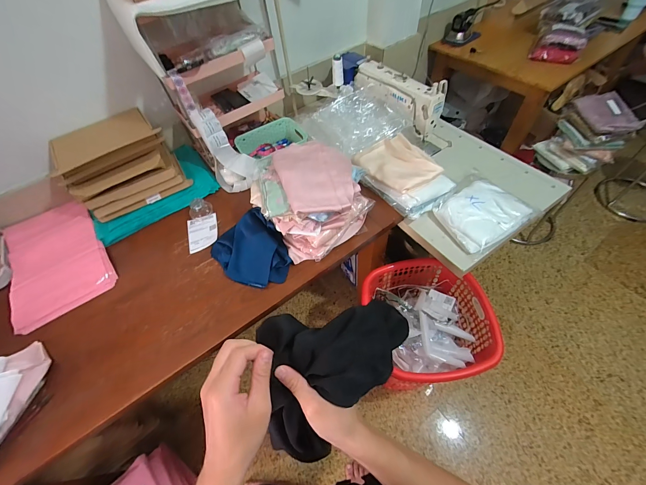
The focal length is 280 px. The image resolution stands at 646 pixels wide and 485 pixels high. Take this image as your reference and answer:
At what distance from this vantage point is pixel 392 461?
1.105 ft

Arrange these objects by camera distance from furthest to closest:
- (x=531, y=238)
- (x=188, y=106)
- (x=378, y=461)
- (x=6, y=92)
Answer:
(x=531, y=238) → (x=6, y=92) → (x=188, y=106) → (x=378, y=461)

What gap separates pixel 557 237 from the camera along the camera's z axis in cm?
175.7

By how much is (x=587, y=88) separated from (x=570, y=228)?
3.299 ft

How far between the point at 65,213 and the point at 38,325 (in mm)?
436

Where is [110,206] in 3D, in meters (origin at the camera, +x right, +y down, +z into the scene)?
(-0.757, -0.130, 1.013)

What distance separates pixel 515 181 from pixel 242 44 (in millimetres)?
1110

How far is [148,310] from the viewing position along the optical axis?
0.843 m

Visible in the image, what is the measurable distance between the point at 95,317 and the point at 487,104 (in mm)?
2491

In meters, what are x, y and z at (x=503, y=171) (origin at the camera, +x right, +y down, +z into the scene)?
(0.704, -0.275, 1.111)

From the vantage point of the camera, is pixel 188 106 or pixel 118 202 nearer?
pixel 188 106

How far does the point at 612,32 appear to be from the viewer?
5.174ft

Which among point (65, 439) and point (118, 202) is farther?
point (118, 202)

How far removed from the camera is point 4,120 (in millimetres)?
1052

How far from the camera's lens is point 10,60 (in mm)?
984

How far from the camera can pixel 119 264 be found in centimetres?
95.0

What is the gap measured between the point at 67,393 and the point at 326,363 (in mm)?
792

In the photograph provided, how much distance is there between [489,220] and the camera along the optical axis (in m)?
0.912

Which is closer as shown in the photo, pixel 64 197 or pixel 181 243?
pixel 181 243

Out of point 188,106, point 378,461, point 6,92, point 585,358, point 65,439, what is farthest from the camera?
point 585,358

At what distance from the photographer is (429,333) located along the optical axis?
103.8 cm

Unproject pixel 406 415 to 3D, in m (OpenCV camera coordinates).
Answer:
(0.377, 0.784, 1.287)

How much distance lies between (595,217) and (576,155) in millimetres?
800
